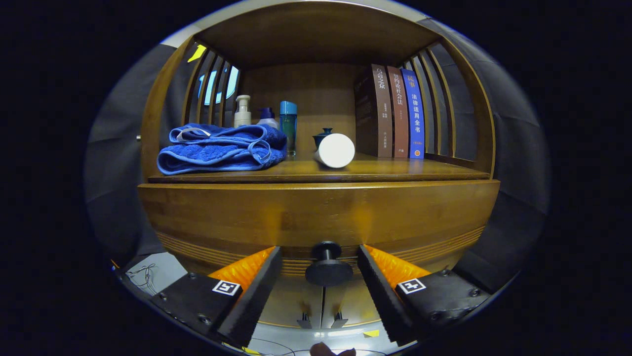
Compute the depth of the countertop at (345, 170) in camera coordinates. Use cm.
about 16.3cm

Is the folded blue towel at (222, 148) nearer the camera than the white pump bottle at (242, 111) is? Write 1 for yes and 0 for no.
1

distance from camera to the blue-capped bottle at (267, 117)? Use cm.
about 37.8cm

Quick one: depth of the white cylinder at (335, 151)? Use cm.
about 17.2cm

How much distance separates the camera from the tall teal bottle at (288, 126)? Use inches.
about 14.0in

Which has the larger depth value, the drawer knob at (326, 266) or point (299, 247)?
point (299, 247)

